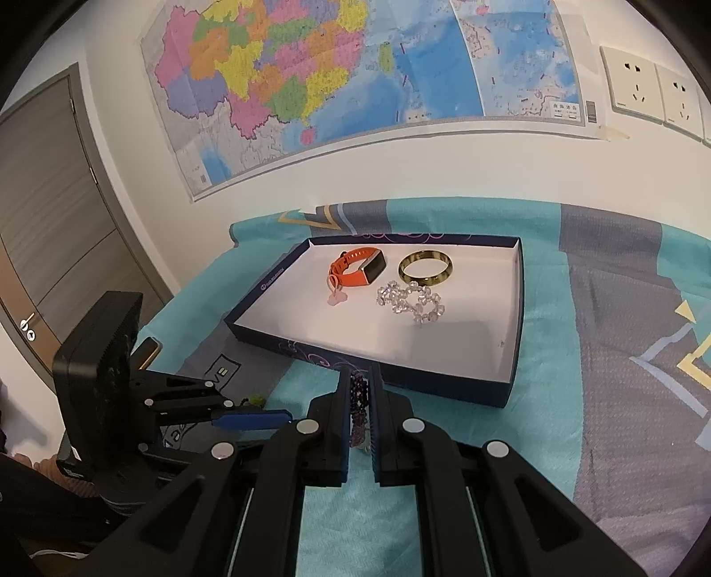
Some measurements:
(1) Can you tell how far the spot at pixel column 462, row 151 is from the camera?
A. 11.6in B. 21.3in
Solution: A
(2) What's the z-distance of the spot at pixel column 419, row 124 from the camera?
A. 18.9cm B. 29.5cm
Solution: B
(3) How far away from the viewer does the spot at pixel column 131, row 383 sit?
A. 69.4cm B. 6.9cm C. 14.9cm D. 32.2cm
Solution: C
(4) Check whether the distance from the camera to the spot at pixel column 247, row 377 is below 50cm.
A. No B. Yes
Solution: B
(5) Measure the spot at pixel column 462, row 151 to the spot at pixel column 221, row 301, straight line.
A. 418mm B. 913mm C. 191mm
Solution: A
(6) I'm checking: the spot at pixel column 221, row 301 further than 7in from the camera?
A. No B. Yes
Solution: B
